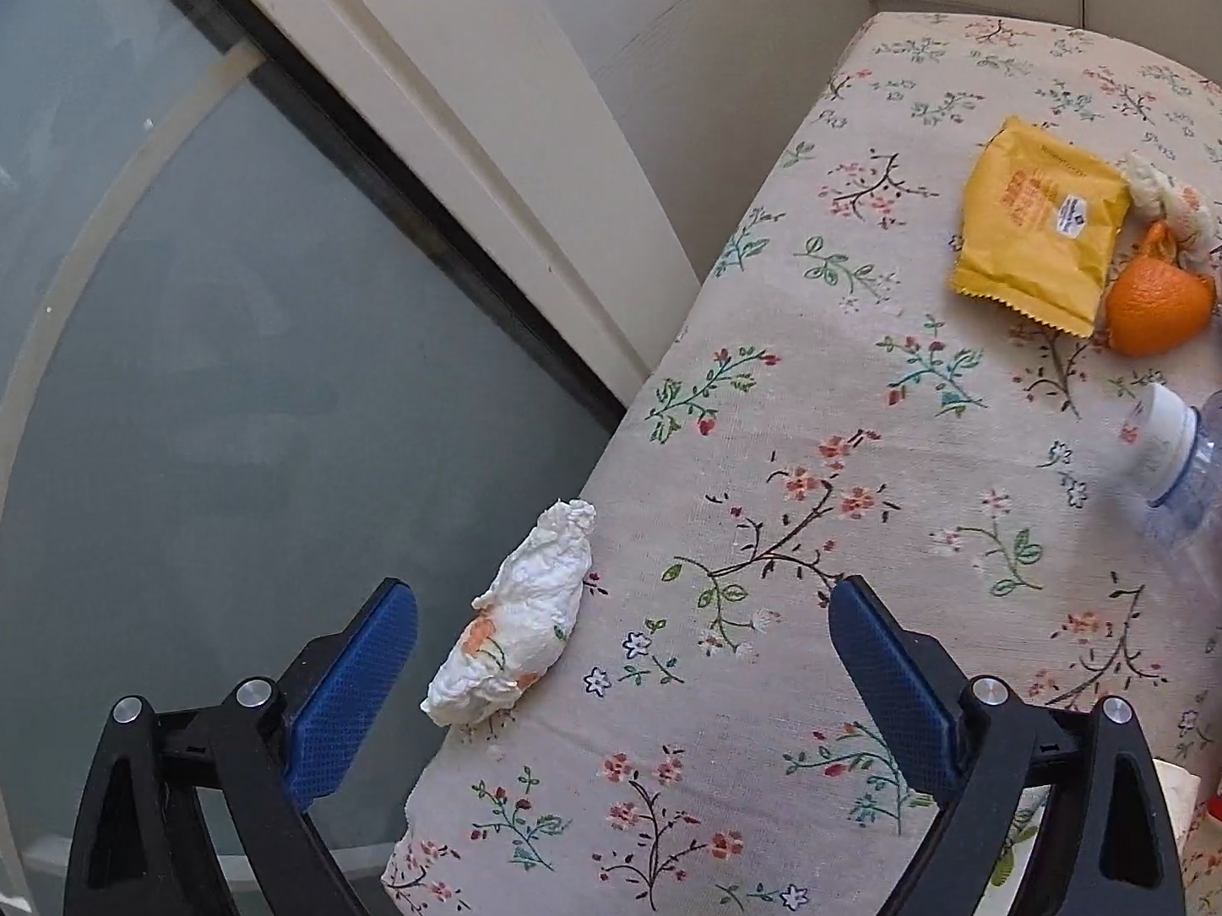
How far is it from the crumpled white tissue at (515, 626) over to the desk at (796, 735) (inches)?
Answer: 3.7in
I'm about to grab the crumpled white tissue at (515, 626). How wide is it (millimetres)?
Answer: 32mm
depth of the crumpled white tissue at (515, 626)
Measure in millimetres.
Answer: 155mm
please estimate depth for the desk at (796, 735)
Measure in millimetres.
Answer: 131mm
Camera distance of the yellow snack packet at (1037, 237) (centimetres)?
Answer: 14.3cm
